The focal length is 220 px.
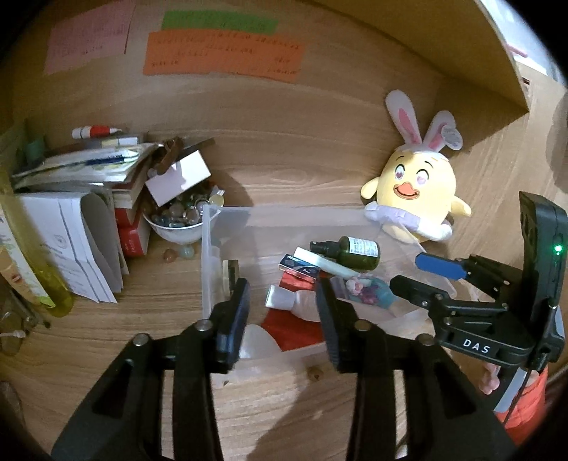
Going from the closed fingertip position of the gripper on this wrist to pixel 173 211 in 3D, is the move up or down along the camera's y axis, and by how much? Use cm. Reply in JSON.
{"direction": "up", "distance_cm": 5.5}

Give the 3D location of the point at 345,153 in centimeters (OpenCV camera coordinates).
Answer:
(11.0, -13.5, 36.0)

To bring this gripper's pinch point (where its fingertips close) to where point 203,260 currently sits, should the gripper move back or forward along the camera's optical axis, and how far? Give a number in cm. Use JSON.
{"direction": "forward", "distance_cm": 3.1}

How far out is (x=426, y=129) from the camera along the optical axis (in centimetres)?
33.7

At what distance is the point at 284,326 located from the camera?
177 mm

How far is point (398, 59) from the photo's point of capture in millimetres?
256

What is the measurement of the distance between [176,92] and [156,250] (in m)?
0.209

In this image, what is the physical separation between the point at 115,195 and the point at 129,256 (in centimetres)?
9.9

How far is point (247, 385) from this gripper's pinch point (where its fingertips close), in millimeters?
111

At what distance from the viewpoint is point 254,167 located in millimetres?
323

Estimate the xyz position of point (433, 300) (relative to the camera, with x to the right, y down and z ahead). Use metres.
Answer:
(0.112, 0.053, 0.129)

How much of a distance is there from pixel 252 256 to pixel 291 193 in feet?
0.492

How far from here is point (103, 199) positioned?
0.153 m

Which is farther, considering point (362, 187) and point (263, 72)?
point (362, 187)

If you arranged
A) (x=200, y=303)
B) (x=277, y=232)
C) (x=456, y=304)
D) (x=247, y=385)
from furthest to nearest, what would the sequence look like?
(x=277, y=232), (x=200, y=303), (x=247, y=385), (x=456, y=304)

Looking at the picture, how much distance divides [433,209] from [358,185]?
166 mm

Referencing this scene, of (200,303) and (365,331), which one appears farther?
(200,303)

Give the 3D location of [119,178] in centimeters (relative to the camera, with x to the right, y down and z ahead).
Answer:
(-13.4, -4.1, 13.7)

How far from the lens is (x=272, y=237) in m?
0.267

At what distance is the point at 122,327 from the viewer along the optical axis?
0.162 metres

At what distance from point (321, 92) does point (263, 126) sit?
4.09 inches

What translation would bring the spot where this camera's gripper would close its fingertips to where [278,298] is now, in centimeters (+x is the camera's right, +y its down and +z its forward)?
(-0.4, 2.6, 5.5)

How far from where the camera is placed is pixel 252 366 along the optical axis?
0.111m

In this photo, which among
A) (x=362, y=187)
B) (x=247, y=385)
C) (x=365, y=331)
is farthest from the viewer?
(x=362, y=187)

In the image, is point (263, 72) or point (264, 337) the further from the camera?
point (263, 72)

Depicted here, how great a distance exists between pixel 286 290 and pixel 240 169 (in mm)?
204

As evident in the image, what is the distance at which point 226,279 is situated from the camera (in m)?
0.209
